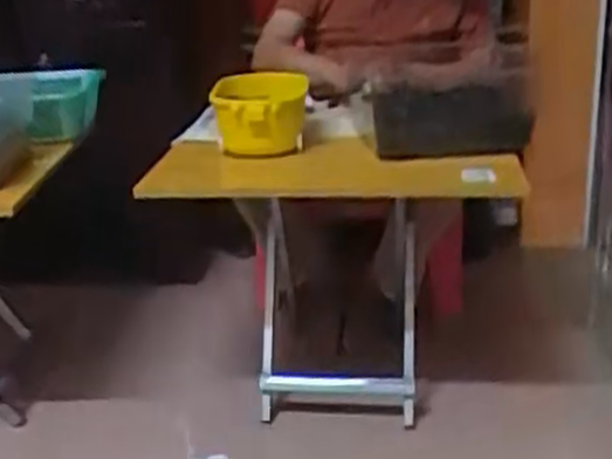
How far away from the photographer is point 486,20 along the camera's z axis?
7.974ft

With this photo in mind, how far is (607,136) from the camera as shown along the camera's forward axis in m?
2.419

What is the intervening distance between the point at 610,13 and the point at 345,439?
4.479ft

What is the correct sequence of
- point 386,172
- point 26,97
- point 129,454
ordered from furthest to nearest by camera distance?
1. point 129,454
2. point 26,97
3. point 386,172

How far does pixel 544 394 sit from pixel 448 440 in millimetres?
214

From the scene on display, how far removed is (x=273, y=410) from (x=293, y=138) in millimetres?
542

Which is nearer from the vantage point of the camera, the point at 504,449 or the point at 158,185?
the point at 158,185

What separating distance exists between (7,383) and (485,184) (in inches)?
36.89

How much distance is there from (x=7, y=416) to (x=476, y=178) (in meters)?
0.973

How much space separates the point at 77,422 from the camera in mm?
1647

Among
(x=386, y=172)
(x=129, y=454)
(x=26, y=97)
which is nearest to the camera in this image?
(x=386, y=172)

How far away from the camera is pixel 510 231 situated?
2.720 m

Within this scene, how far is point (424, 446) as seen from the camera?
5.526 ft

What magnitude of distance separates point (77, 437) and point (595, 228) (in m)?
1.464

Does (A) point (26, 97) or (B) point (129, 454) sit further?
(B) point (129, 454)

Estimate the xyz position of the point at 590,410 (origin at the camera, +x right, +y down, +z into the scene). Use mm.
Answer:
(553, 352, 1720)

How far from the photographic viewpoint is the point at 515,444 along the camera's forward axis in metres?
1.709

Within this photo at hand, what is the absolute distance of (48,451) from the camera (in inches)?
64.96

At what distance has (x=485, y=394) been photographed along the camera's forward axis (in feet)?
5.590

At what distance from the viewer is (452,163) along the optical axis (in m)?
1.384

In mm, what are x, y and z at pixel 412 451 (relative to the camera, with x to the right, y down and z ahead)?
(206, 430, 1697)

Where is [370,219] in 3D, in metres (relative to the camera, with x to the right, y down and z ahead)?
(0.117, -0.018, 1.587)

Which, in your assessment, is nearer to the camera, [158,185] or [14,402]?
[158,185]
